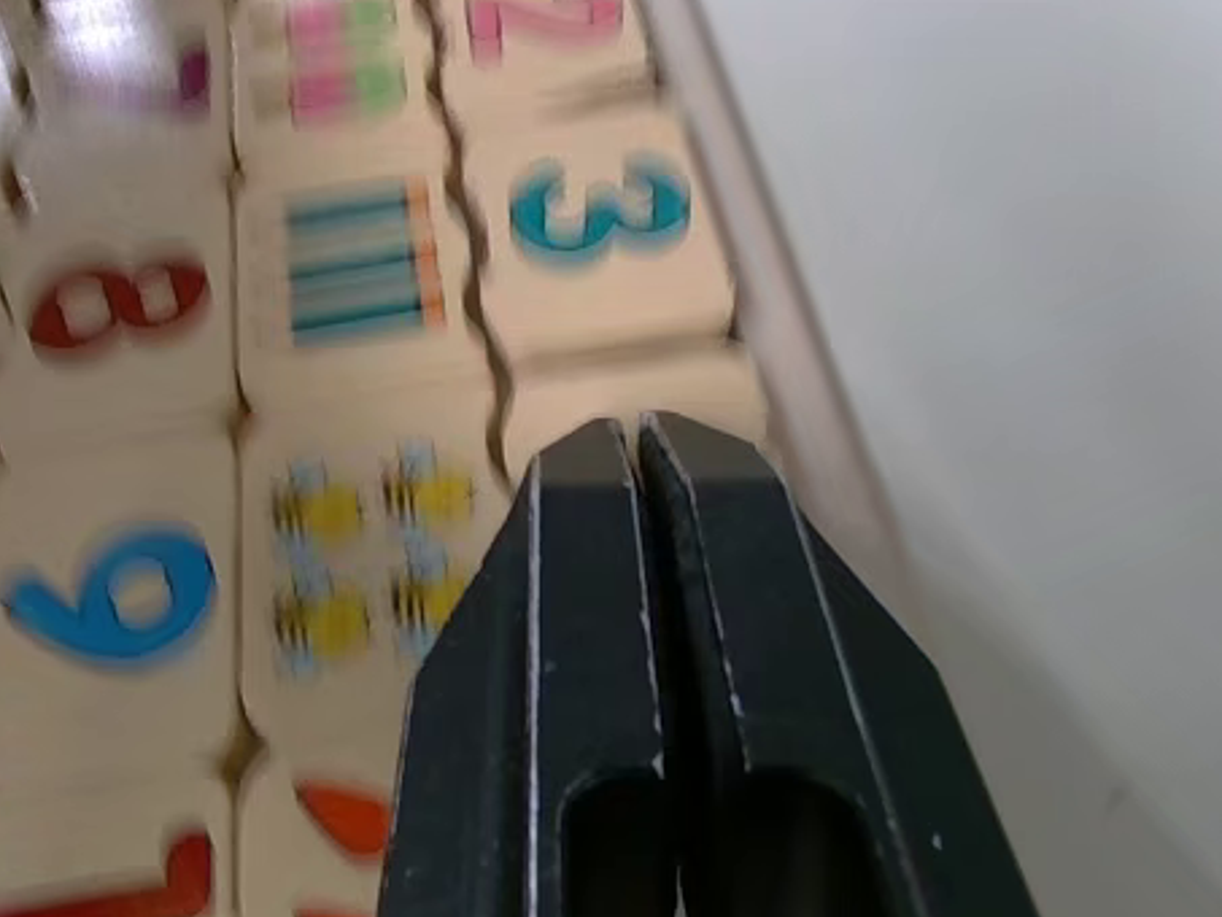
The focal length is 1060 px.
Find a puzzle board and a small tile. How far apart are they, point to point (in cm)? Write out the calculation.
Puzzle board: pixel (263, 182), depth ≈ 13.1 cm
Small tile: pixel (376, 505), depth ≈ 10.7 cm
Difference across the image ≈ 4.2 cm
Depth difference = 13.1 - 10.7 = 2.4 cm
Total distance = √(difference across the image² + depth difference²) = √(4.2² + 2.4²) = 4.8 cm
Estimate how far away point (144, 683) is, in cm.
9.9
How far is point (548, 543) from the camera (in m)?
0.079
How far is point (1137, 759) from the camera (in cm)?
9.4
